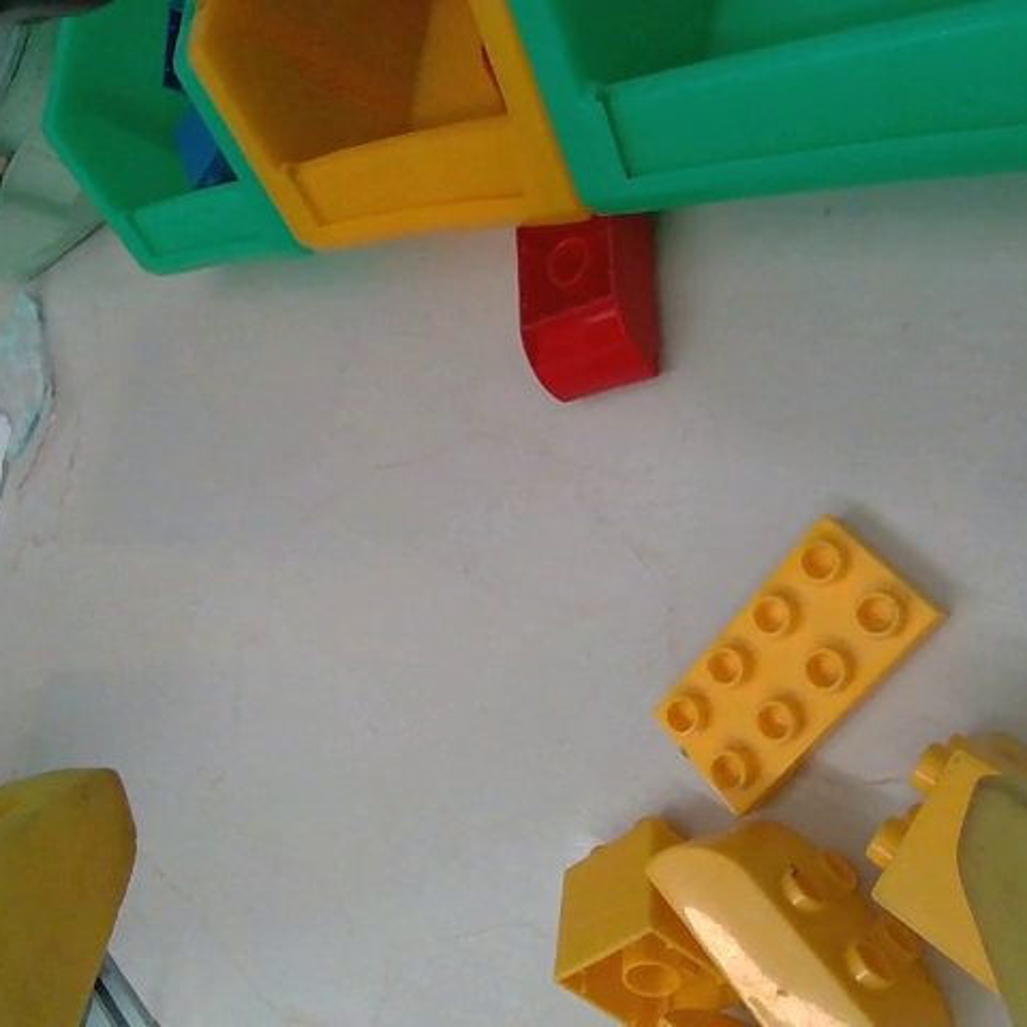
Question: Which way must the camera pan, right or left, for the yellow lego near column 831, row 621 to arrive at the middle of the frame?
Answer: right

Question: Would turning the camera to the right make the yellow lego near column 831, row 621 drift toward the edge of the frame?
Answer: no

